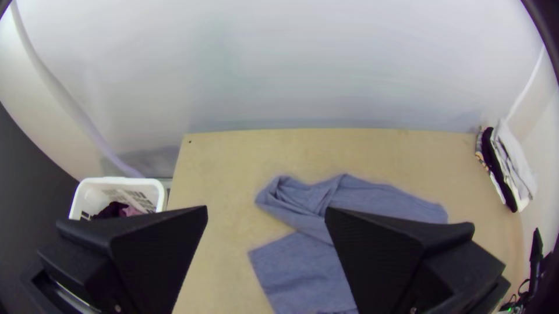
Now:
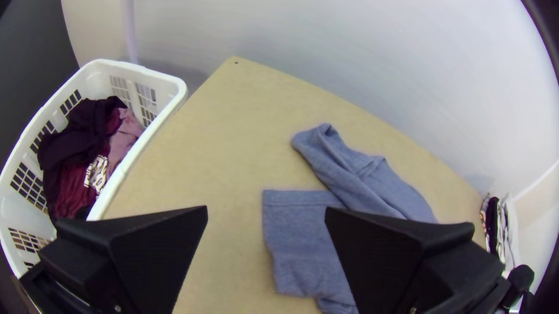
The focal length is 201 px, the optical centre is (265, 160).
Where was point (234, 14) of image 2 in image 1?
[167, 97]
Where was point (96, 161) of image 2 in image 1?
hidden
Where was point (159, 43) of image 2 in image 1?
[124, 139]
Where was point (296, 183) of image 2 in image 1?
[270, 236]
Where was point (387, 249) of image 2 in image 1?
on the gripper
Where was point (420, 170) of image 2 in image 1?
[390, 158]
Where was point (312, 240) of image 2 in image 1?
[296, 274]
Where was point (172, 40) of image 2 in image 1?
[133, 134]
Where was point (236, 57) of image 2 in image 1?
[188, 136]
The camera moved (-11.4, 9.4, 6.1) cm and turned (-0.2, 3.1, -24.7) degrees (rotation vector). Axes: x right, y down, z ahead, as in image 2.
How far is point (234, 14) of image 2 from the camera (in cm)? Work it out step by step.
Match in image 1: (167, 97)
Lens distortion: too large to triangulate
Depth ≈ 40.1 cm
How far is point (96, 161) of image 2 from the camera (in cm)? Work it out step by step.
Match in image 1: hidden, so can't triangulate
Depth ≈ 36.5 cm
